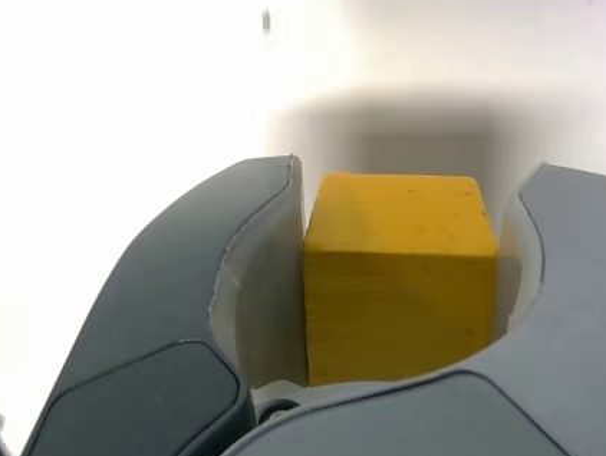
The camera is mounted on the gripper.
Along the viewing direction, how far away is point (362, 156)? Approximately 213 millimeters
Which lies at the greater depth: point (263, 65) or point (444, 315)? Point (263, 65)
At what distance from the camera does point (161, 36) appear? Approximately 195 millimeters
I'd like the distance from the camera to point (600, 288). Approximately 72 millimeters
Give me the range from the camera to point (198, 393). Approximately 69 millimeters
